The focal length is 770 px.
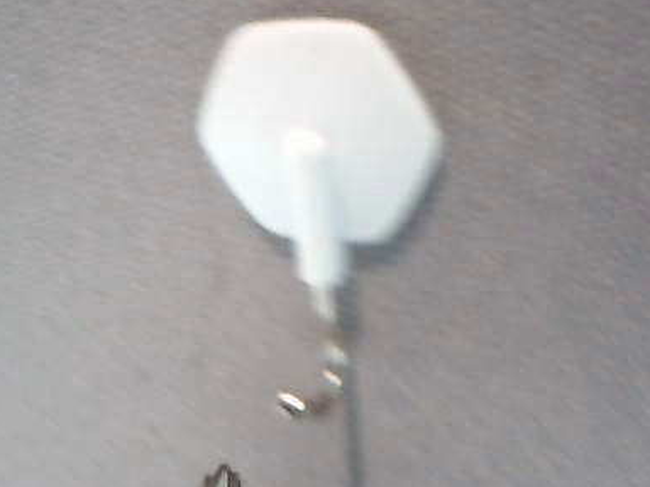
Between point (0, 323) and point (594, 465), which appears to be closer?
point (594, 465)

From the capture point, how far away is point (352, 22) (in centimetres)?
9.3

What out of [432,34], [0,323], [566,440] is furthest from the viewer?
[0,323]

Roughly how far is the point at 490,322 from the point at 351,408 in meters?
0.03

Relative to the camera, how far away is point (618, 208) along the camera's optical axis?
9.5 cm

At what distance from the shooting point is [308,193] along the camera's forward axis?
10.1 centimetres

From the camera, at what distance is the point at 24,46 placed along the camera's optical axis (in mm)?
108

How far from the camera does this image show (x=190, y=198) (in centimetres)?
11.3

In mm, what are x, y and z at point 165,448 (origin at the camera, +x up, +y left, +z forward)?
(-39, 30, 143)

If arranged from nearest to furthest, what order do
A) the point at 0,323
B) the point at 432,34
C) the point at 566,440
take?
the point at 432,34, the point at 566,440, the point at 0,323

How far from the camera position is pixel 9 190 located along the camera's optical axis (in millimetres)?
122

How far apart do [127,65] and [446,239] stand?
0.05 metres

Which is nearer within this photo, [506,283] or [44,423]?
[506,283]

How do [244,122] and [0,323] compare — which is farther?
[0,323]

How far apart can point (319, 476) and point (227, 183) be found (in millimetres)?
56

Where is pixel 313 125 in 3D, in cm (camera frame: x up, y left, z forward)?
(1.5, 0.1, 9.8)

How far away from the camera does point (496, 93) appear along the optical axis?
9.2 cm

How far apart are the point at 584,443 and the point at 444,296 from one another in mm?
30

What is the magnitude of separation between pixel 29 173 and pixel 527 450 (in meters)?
0.09

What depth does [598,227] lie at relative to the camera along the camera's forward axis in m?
0.10

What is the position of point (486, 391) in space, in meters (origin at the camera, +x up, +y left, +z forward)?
(-0.022, -0.024, 0.114)

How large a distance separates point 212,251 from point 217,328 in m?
0.01

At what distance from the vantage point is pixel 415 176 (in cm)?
9.9
